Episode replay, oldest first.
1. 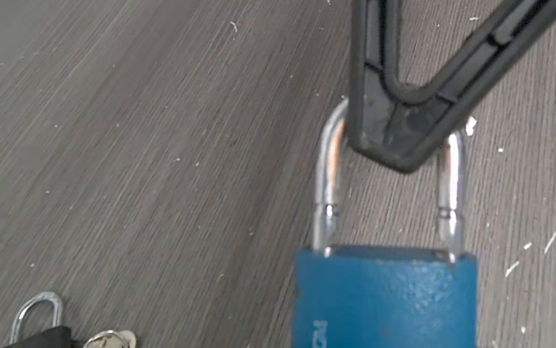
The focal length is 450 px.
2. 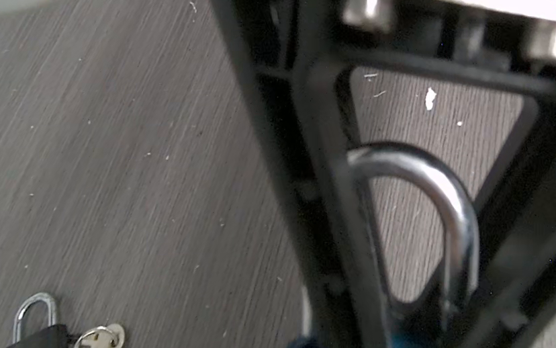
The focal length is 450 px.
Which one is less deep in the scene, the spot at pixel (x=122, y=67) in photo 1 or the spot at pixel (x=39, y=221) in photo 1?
spot at pixel (x=39, y=221) in photo 1
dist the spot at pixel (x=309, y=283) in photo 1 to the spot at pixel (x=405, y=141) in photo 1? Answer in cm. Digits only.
3.4
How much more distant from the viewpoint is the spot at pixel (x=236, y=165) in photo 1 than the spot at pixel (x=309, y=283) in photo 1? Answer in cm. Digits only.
18.9
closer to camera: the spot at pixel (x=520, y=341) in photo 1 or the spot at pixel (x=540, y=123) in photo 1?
spot at pixel (x=520, y=341) in photo 1
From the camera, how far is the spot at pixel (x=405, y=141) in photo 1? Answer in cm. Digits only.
8.5
